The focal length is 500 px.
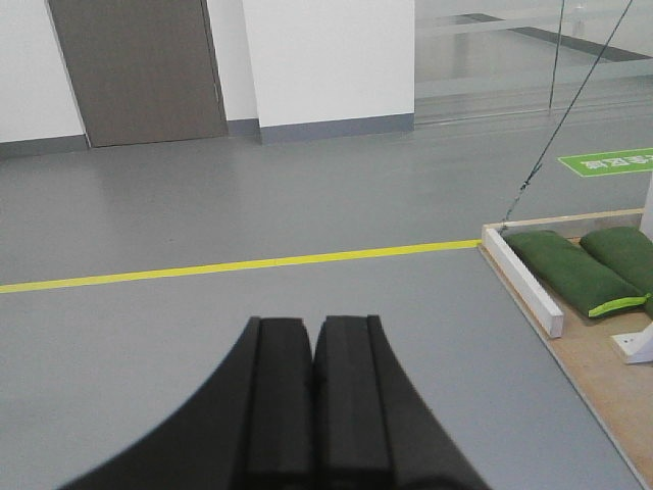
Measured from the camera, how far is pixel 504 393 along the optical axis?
1224 millimetres

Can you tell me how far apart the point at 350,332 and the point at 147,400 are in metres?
1.34

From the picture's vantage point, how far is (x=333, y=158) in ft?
9.12

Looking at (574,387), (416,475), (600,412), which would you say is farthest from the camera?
(574,387)

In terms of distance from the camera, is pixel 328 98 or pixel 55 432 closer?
pixel 55 432

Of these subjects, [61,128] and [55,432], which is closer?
[55,432]

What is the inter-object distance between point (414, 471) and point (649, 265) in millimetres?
1691

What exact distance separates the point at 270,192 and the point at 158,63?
1295 mm

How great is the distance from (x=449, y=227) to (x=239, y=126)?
5.792 feet

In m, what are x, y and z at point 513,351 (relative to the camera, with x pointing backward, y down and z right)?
(-1.344, 0.346, 0.529)

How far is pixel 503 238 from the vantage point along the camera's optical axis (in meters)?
1.74

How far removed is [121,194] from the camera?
2.59 m

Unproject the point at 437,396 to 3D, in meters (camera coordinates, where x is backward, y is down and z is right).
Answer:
(-1.233, 0.427, 0.299)

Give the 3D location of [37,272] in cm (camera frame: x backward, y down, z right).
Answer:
(-195.2, 19.5, -106.1)

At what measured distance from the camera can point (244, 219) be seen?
86.90 inches

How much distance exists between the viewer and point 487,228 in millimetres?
1768

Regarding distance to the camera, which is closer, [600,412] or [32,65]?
[600,412]

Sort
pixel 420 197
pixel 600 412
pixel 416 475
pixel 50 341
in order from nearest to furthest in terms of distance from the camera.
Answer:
pixel 416 475 < pixel 600 412 < pixel 50 341 < pixel 420 197

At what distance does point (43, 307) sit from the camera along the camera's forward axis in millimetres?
1731

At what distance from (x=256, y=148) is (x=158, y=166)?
0.58 metres

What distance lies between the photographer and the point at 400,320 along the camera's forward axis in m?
1.50

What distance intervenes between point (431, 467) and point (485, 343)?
1.40 metres

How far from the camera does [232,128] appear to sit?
3288 mm
